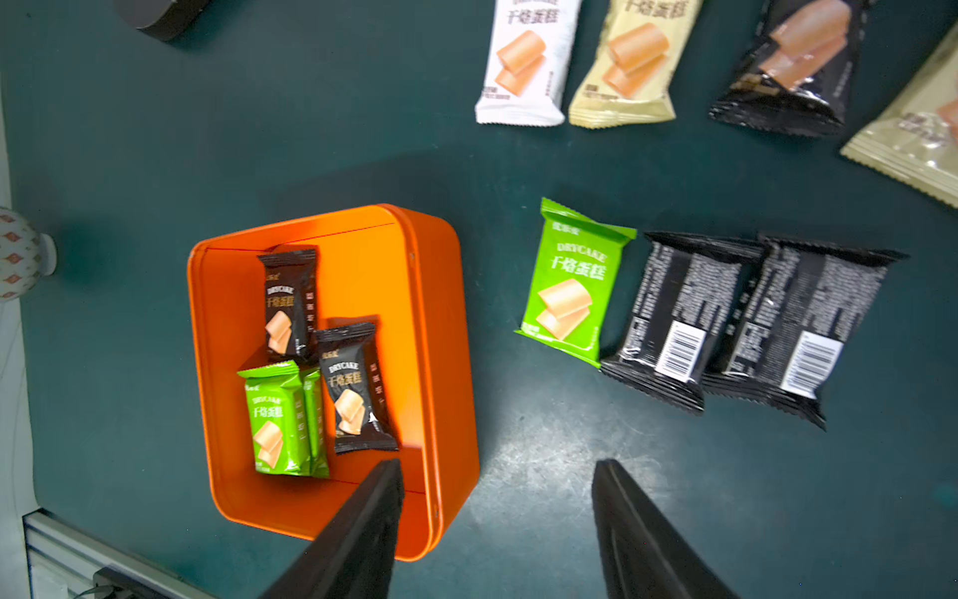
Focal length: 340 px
Would the green packet @ (580, 246) survive a crop that discards everything to the right of the gripper? Answer: no
Sweeping your eyes right to left across the picture, which one do you see second, the green packet @ (580, 246) or the black cookie packet @ (800, 313)? Answer: the green packet
To set a cup down as far from the black cookie packet @ (800, 313) as possible, which side of the image should it go on, right or left? Answer: left
